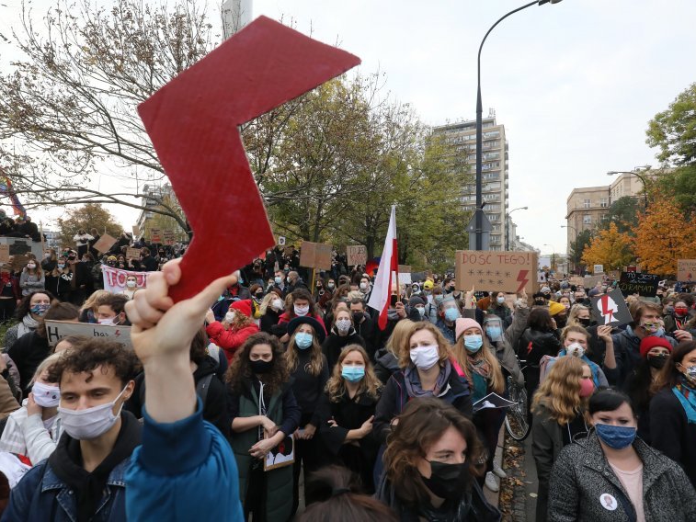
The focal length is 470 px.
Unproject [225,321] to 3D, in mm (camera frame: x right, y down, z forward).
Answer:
(-1495, 736, 5710)

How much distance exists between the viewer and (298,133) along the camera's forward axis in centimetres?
1382

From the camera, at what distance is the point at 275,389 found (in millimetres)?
3895

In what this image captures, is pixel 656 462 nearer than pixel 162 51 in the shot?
Yes

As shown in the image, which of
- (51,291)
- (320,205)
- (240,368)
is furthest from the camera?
(320,205)

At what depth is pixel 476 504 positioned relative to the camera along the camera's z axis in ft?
7.50

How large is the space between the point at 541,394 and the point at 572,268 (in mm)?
83344

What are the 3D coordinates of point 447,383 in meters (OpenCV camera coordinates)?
(0.76, 0.94, 3.57)

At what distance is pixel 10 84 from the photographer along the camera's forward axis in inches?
405

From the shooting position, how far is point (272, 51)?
0.98 meters

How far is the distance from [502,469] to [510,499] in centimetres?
78

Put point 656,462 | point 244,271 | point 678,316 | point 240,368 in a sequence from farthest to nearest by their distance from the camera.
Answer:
point 244,271
point 678,316
point 240,368
point 656,462

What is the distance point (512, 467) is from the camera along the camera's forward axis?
5.63 m

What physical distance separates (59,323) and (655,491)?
4567mm

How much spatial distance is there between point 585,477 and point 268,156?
11.3 meters

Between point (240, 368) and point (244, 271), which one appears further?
point (244, 271)

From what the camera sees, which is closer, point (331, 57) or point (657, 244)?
point (331, 57)

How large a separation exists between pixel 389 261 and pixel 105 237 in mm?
9832

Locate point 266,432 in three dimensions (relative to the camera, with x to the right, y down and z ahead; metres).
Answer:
(-0.65, 1.36, 3.69)

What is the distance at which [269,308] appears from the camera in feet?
23.7

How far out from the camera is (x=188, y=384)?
898mm

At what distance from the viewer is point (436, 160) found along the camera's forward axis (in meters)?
28.8

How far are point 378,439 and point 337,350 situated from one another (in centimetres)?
235
